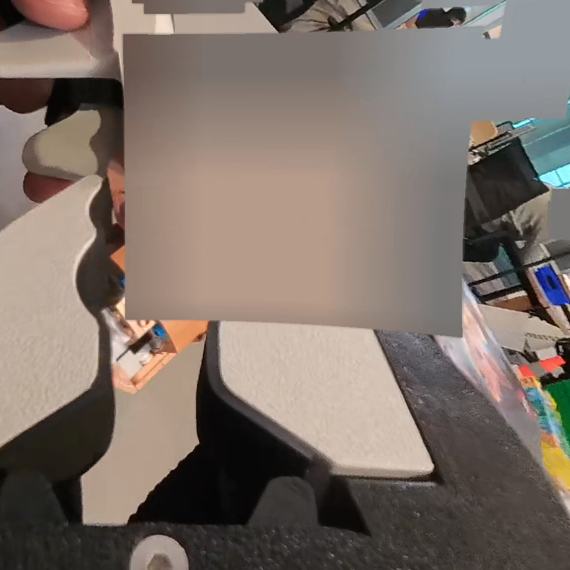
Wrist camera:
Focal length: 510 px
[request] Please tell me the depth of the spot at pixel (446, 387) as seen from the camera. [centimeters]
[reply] 8.5
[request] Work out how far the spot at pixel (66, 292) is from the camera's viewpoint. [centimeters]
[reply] 8.3
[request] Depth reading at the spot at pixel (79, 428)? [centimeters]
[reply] 6.9
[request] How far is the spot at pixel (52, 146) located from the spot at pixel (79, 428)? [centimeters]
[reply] 12.9
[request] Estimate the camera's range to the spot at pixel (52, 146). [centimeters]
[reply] 16.3
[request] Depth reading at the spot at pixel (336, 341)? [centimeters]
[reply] 8.8
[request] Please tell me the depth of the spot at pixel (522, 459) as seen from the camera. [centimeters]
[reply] 7.8
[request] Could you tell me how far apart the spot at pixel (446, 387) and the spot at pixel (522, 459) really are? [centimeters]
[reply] 1.2
